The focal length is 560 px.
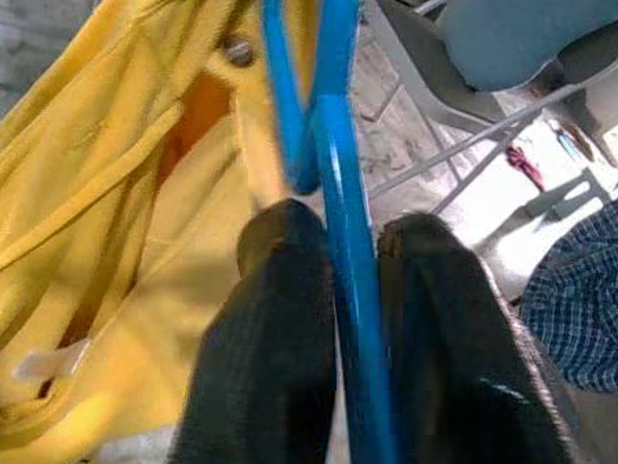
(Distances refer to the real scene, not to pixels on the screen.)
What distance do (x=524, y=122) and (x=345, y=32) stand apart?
119.3 centimetres

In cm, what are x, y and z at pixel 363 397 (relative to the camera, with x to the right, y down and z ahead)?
(0.8, 2.3, 7.8)

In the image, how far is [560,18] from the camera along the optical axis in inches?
43.71

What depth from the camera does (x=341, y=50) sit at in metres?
0.089

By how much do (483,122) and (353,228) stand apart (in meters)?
1.132

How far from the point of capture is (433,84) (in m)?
1.080

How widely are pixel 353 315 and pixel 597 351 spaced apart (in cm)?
79.1

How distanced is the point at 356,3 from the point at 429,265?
4.2 cm

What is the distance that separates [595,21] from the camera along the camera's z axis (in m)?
1.096

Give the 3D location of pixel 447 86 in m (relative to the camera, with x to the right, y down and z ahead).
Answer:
(0.279, -0.293, 1.124)

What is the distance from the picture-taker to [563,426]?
0.226 feet

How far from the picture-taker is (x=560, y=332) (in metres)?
0.804

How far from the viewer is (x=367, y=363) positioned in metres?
0.079

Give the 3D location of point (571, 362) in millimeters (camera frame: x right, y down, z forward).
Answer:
(366, 182, 776)

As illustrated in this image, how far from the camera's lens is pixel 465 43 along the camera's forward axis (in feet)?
3.905

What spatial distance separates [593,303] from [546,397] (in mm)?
805

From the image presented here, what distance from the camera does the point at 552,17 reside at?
1116mm
